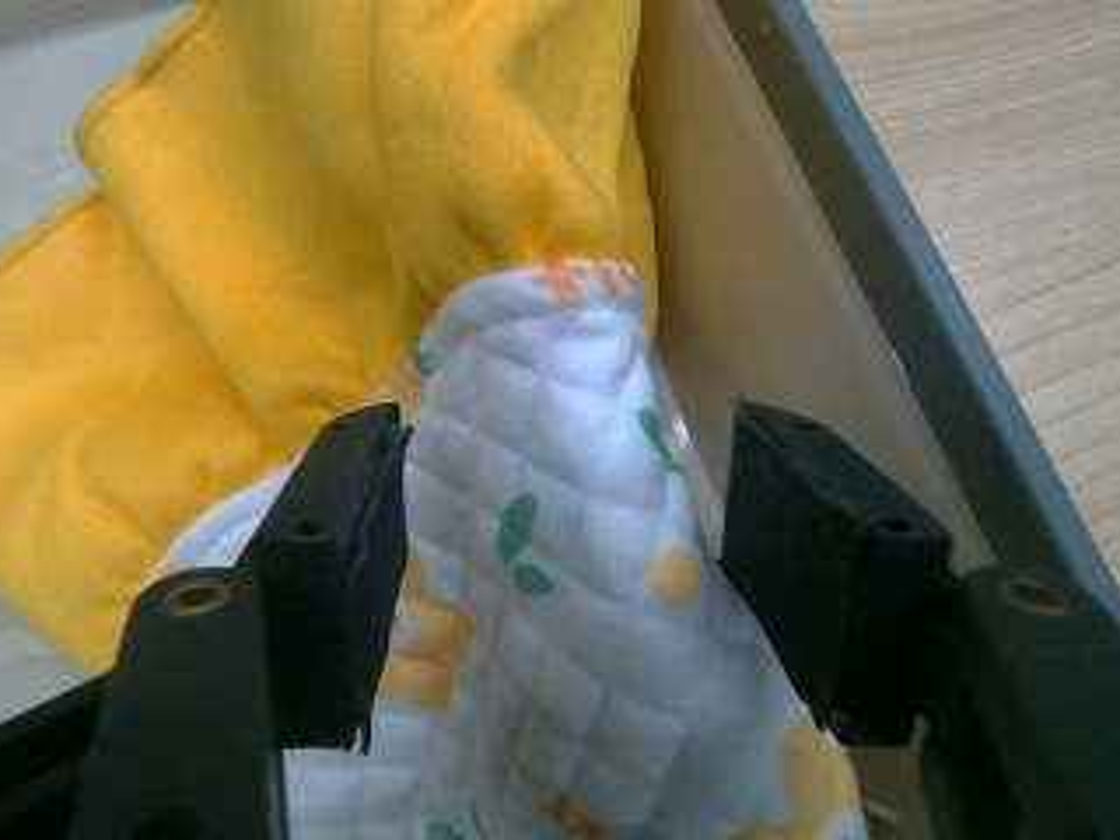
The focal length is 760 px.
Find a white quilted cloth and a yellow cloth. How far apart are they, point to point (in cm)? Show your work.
White quilted cloth: pixel (589, 712), depth ≈ 9.8 cm
Yellow cloth: pixel (351, 152), depth ≈ 10.8 cm
Difference in the image plane ≈ 8.3 cm
Depth difference = 10.8 − 9.8 = 1.0 cm
Distance = √(difference in the image plane² + depth difference²) = √(8.3² + 1.0²) = 8.4 cm
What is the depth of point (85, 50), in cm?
20.7
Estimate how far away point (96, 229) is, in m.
0.15
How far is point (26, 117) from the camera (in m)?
0.20
